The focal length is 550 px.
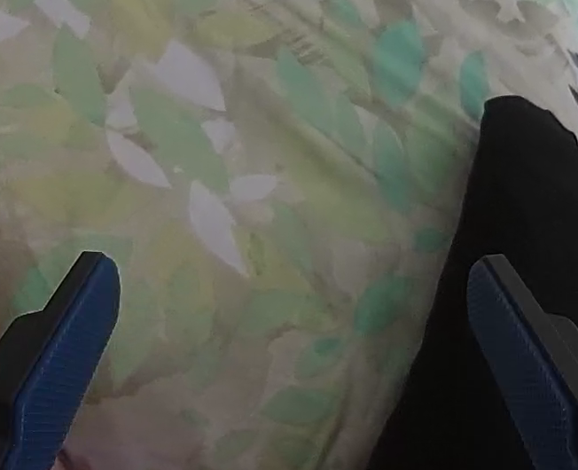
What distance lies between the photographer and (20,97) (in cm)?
17.6

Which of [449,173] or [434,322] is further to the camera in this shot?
[449,173]

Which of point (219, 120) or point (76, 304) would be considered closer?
point (76, 304)

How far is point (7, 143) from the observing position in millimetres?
166

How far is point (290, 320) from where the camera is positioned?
0.198 meters

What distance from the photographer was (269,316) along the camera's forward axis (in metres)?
0.194

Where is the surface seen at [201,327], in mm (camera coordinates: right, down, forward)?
(-29, 31, 179)

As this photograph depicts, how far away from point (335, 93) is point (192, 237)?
0.342 ft

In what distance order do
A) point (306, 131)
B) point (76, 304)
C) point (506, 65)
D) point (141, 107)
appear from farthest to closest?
point (506, 65) → point (306, 131) → point (141, 107) → point (76, 304)

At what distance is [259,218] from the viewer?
0.684 feet

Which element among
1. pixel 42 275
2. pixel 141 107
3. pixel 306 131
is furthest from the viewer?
pixel 306 131

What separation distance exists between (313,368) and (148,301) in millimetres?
63

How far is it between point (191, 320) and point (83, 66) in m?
0.105

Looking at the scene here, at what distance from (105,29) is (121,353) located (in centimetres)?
13.0

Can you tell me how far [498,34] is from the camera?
0.333 meters

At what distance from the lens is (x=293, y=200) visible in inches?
8.65

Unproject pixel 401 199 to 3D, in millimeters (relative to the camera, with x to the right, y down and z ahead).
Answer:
(51, -15, 244)

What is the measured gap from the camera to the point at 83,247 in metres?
0.166

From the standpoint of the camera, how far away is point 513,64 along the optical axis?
32.7 cm

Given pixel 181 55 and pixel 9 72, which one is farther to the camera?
pixel 181 55

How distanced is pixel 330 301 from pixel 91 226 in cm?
9.2

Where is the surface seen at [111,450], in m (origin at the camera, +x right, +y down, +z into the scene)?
(-0.056, 0.072, 0.162)

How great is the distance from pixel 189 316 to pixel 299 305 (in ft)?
0.142
